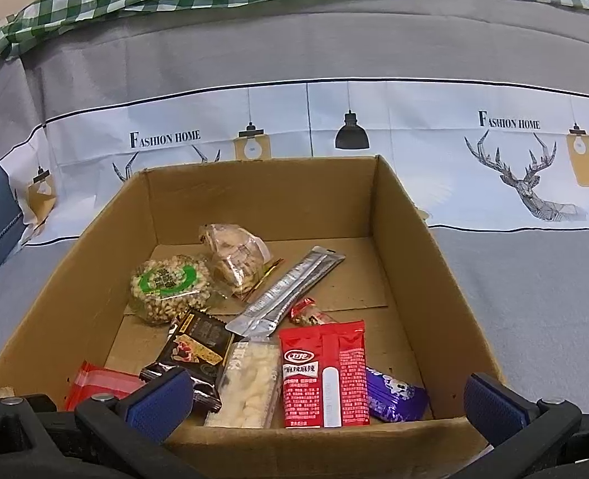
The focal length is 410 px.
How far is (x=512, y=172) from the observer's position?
2.124ft

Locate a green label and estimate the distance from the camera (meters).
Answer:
(171,287), 0.374 meters

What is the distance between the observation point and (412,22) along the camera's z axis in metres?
0.638

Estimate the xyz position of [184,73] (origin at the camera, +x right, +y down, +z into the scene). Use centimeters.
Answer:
(-19.1, -28.5, 65.5)

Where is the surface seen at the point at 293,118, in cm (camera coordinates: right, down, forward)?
(-0.3, -20.1, 67.1)

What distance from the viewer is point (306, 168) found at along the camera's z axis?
44.6 centimetres

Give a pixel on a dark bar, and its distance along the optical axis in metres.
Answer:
(193,348), 0.289 metres

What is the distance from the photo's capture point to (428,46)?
25.48 inches

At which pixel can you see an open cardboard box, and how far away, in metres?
(449, 293), 0.237 metres

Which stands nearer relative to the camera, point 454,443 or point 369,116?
point 454,443

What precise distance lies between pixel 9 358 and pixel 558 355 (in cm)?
43.9

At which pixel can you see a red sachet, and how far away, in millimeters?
(324, 372), 271 millimeters

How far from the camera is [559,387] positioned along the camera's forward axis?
287 millimetres

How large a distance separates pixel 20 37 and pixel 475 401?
0.832m

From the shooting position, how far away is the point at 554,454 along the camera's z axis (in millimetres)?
63

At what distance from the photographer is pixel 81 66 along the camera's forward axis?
0.634 metres

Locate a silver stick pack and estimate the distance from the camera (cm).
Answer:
[288,290], 38.6 cm

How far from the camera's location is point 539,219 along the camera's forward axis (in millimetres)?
563

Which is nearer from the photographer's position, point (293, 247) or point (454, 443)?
point (454, 443)

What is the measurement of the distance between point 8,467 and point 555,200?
750 mm

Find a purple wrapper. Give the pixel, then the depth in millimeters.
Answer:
[393,395], 262 millimeters

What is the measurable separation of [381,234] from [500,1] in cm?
56.8

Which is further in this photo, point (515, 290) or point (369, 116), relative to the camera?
point (369, 116)
